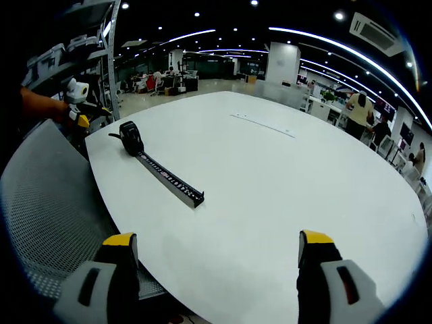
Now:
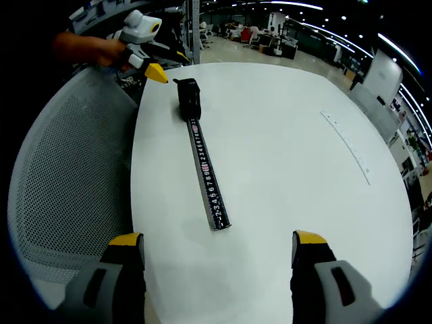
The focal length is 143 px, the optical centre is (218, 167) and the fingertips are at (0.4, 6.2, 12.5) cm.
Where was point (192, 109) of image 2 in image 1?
[136, 146]
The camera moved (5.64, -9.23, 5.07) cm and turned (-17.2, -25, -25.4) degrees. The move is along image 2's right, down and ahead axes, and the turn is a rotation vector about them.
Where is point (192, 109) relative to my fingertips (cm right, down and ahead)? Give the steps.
Match in image 1: (136, 146)
Lens distortion: too large to triangulate
Depth ≈ 29.1 cm
Right of the camera ≈ -5.6 cm
Down from the camera ≈ -12.5 cm
From the fingertips = (right, down, depth) - fingertips = (-5.6, -12.5, 29.1) - (0.4, 6.2, 12.5) = (-6.0, -18.7, 16.6) cm
Between the fingers? no
